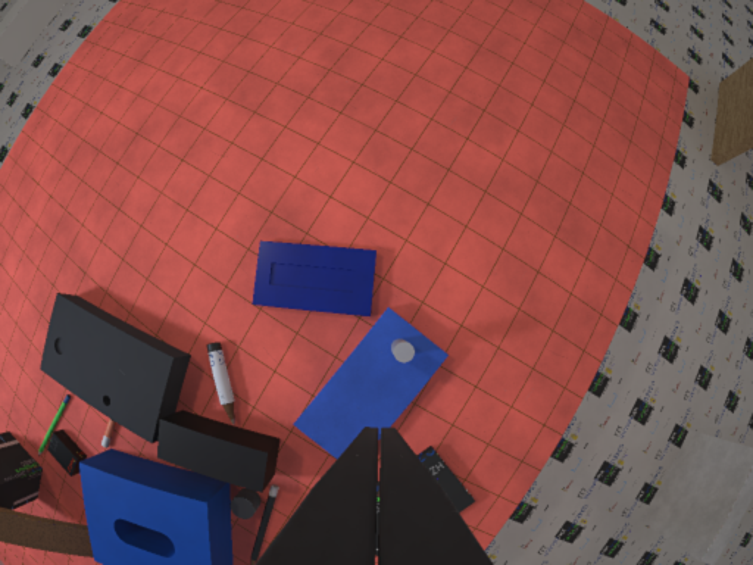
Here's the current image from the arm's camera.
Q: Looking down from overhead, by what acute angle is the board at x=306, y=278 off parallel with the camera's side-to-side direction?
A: 5 deg
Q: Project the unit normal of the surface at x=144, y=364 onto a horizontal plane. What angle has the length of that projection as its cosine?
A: 90 deg
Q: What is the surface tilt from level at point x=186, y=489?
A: 89 deg
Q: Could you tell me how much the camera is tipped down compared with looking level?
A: 84 deg
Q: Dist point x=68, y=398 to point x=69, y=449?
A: 7.1 centimeters
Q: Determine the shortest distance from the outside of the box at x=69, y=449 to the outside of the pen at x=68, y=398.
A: 1.2 centimeters
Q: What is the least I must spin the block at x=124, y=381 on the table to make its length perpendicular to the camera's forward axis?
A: 19 deg
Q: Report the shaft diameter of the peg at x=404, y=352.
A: 1.7 centimeters
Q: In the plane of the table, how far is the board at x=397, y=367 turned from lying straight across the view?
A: 51 deg
